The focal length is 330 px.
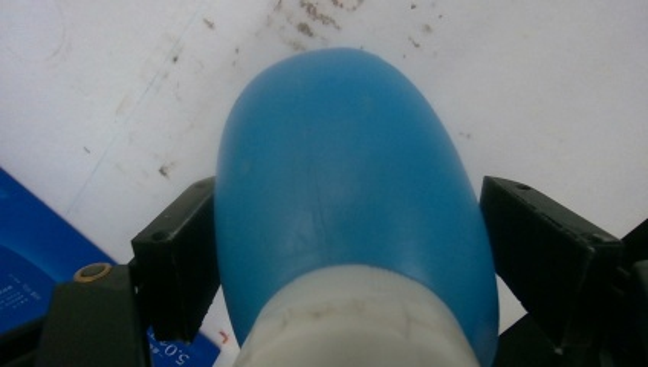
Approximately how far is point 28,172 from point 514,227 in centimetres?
31.1

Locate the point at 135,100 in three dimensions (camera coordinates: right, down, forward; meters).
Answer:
(-0.127, -0.056, 0.222)

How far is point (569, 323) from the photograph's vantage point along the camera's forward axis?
6.8cm

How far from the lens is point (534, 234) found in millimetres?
78

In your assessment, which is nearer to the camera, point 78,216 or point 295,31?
point 295,31

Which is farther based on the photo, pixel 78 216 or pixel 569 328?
pixel 78 216

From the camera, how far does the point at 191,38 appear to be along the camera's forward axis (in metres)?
0.209

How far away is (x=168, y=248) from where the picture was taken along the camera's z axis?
0.226 ft

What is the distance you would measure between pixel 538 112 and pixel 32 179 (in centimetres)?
35.0

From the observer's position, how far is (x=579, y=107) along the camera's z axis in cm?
19.6

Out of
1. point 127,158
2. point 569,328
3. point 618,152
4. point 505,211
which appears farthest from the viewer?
point 127,158

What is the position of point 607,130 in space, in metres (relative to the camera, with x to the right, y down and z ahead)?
(0.170, -0.032, 0.197)

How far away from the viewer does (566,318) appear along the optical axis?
0.226ft

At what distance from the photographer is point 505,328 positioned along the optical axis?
235mm

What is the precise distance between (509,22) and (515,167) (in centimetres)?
8.6

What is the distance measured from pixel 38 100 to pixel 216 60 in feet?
0.434

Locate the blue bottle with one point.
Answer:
(344,190)

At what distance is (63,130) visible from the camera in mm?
232
